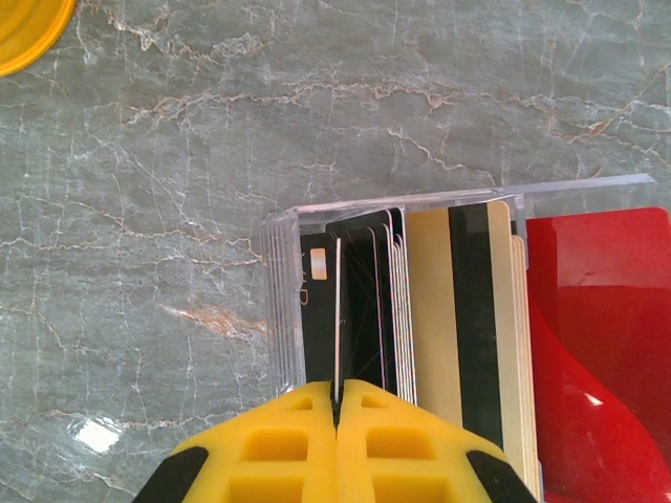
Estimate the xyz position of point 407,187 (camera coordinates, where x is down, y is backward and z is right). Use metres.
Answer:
(-0.028, -0.173, 0.032)

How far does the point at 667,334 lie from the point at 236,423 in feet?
0.359

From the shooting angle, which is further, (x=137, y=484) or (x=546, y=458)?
(x=137, y=484)

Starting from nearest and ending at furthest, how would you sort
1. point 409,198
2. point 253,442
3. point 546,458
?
point 253,442
point 546,458
point 409,198

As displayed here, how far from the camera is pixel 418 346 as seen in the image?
0.138 metres

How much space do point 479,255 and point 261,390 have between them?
0.353 ft

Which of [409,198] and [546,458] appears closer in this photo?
[546,458]

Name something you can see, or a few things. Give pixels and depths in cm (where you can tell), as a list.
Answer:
- red slab (598,347): 11.6 cm
- thin credit card (332,318)
- clear rack (281,315)

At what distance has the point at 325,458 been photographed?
6.1cm

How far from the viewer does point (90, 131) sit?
0.175 metres

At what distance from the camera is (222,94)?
0.174 meters

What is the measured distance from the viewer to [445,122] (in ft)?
0.567

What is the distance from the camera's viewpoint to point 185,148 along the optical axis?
175mm

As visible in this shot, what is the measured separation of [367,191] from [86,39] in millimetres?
137

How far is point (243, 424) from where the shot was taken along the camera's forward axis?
0.071m

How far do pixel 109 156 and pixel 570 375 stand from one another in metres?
0.191

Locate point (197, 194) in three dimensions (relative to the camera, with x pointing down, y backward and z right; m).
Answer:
(-0.025, -0.175, -0.056)

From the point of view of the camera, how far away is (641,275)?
0.357 feet
